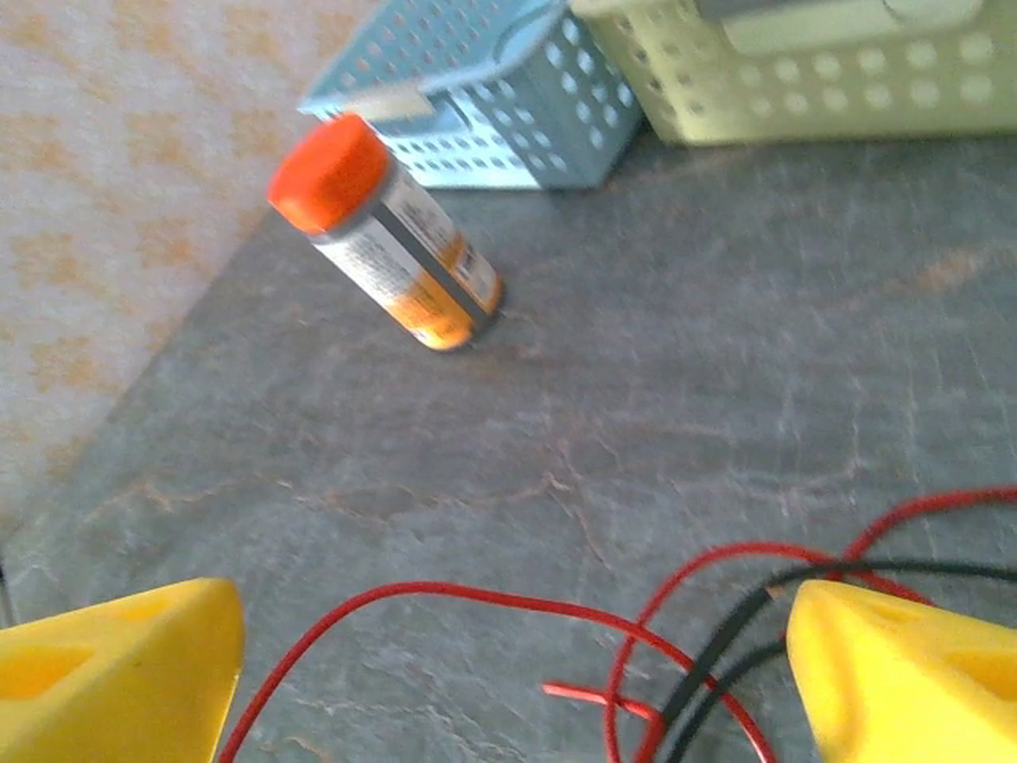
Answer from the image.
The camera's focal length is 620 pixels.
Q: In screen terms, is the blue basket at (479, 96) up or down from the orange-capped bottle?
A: up
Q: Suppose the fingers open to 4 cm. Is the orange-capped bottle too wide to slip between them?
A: yep
